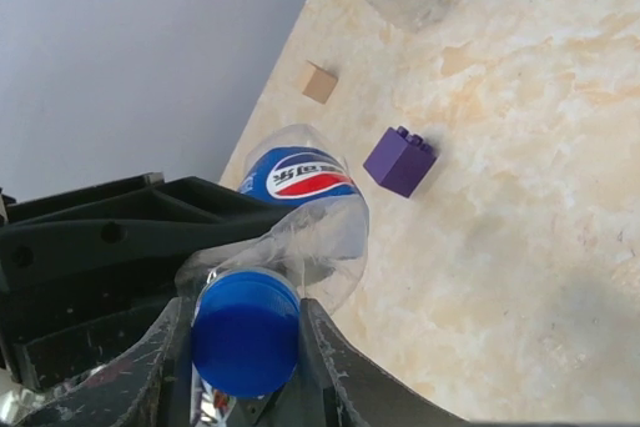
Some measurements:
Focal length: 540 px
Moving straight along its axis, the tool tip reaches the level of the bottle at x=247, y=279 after 0.7 cm.
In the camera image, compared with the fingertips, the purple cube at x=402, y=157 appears higher.
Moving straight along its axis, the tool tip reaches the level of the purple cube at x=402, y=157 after 22.3 cm.
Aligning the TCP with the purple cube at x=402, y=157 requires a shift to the right.
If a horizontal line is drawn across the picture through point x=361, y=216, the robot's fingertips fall below it.
